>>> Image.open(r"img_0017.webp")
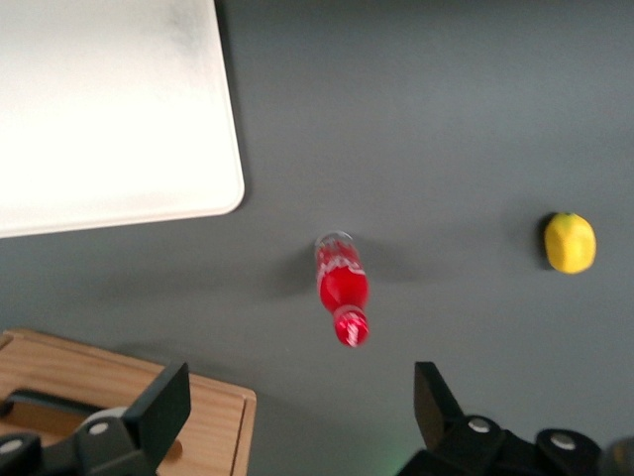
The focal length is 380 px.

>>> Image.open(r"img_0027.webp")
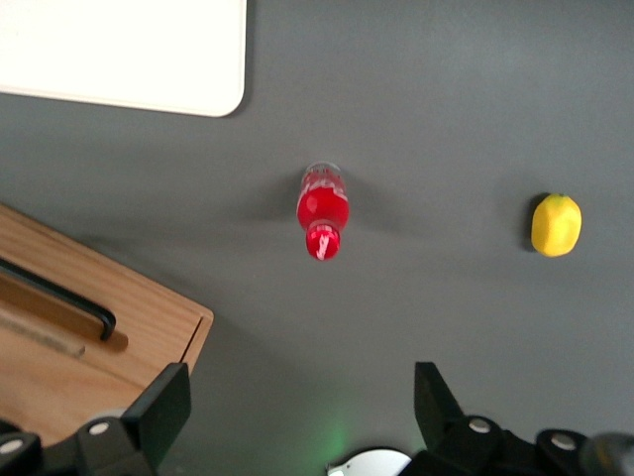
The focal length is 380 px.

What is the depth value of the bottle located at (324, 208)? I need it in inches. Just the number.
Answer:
13.6
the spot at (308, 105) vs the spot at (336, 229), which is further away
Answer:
spot at (308, 105)
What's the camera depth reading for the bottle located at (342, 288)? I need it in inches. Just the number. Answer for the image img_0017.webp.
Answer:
14.2
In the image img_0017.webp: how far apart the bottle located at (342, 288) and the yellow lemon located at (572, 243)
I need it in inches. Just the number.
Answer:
11.9
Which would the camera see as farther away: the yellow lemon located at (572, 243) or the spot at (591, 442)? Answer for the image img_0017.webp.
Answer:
yellow lemon located at (572, 243)
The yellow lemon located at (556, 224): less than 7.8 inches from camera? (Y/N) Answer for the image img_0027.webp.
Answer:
N
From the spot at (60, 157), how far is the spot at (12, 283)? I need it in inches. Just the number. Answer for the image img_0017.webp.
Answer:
7.2
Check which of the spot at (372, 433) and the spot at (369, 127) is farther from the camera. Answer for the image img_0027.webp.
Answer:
spot at (372, 433)
